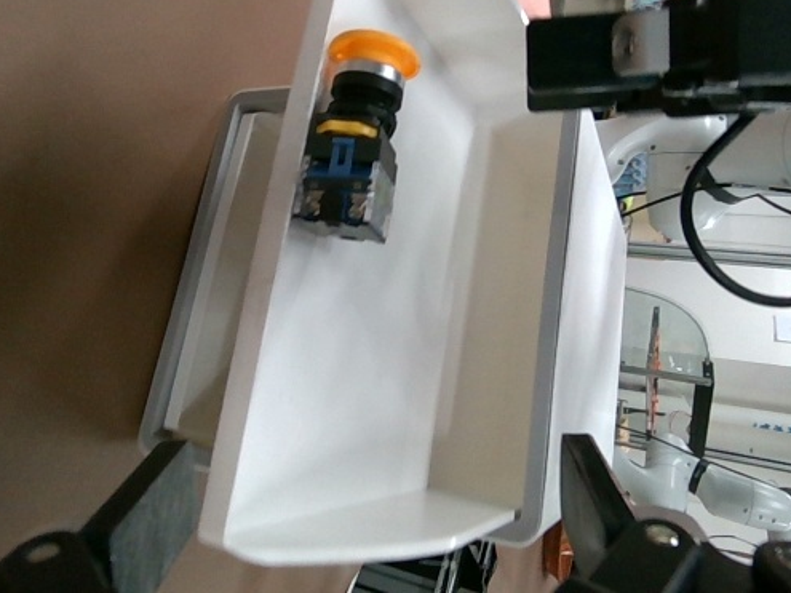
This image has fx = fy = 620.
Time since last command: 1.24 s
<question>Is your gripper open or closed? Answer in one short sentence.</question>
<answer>My gripper is open.</answer>
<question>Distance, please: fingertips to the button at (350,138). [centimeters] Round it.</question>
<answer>14 centimeters</answer>
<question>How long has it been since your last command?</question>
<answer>1.24 seconds</answer>
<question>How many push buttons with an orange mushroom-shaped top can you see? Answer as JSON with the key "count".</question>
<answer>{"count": 1}</answer>
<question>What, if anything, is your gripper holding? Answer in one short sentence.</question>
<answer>My gripper isn't holding anything.</answer>
